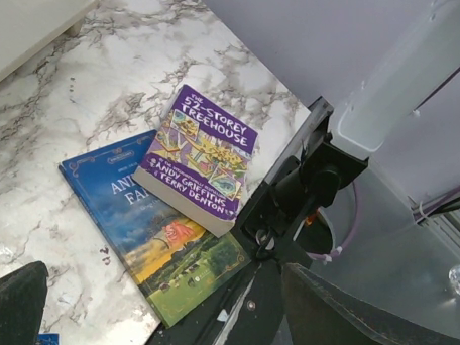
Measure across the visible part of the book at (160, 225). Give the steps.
Real size ≈ 20.8 cm
Endpoints: (105, 147), (209, 295)
Size in pixels = √((209 - 105)² + (295 - 147)²) = 181 px
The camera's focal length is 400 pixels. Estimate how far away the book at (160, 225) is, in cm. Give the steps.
Depth = focal length × real size / size in pixels = 400 × 20.8 / 181 = 46.0 cm
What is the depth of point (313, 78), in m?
0.76
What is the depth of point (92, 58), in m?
0.53
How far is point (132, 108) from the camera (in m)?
0.52
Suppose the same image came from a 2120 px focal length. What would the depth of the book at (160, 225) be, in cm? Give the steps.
Depth = focal length × real size / size in pixels = 2120 × 20.8 / 181 = 243.6 cm
